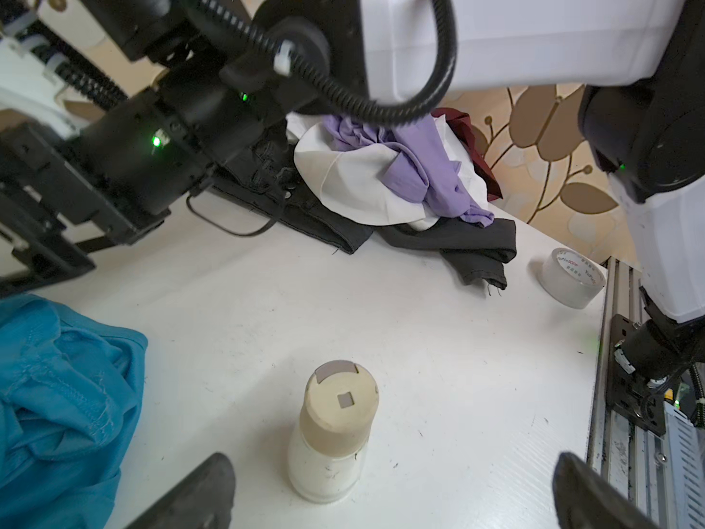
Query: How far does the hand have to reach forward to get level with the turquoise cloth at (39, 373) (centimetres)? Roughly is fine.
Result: 11 centimetres more.
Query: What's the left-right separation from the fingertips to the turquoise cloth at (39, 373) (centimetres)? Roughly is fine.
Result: Close to 24 centimetres left.
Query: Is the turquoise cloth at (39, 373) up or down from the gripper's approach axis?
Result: You'd move down.
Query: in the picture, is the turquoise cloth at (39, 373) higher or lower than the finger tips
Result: The turquoise cloth at (39, 373) is higher in the picture.
